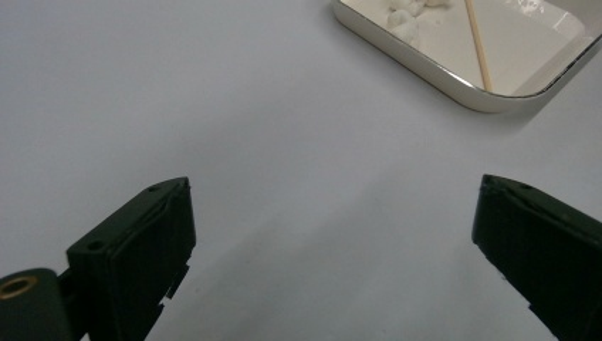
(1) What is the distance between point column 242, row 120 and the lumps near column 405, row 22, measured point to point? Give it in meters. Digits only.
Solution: 0.113
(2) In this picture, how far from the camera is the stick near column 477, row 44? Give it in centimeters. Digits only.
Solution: 19.8
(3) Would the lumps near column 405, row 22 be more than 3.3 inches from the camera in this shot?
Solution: yes
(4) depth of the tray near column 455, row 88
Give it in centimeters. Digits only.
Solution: 16.5
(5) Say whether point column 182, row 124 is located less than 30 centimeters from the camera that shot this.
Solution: yes
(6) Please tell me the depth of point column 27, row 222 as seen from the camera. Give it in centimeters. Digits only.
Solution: 13.2
